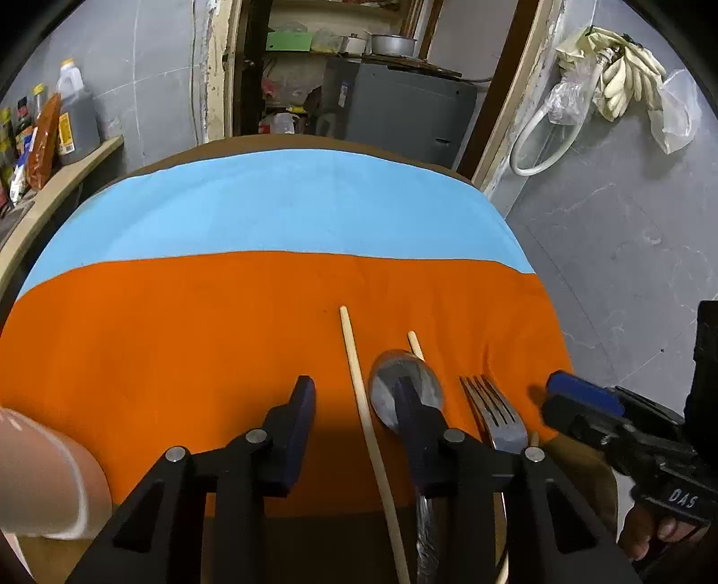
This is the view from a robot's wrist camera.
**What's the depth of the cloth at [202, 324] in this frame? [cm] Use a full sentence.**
The distance between the lens and the cloth at [202, 324] is 13.5 centimeters.

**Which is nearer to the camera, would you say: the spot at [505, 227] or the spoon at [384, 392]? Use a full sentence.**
Of the spot at [505, 227] and the spoon at [384, 392], the camera is closer to the spoon at [384, 392].

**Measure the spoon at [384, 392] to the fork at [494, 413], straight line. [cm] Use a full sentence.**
Taking depth into account, the spoon at [384, 392] and the fork at [494, 413] are 6.5 centimeters apart.

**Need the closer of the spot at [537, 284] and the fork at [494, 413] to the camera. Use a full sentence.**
Comparing how far the spot at [537, 284] and the fork at [494, 413] are from the camera, the nearer is the fork at [494, 413].

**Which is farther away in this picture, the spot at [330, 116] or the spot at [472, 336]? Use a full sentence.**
Measured from the camera, the farther of the spot at [330, 116] and the spot at [472, 336] is the spot at [330, 116].

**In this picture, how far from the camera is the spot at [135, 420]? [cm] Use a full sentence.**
Relative to the camera, the spot at [135, 420] sits at a depth of 9.8 centimeters.

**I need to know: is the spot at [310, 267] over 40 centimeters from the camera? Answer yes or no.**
no

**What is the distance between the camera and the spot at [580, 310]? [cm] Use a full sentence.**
The camera is separated from the spot at [580, 310] by 52.9 centimeters.

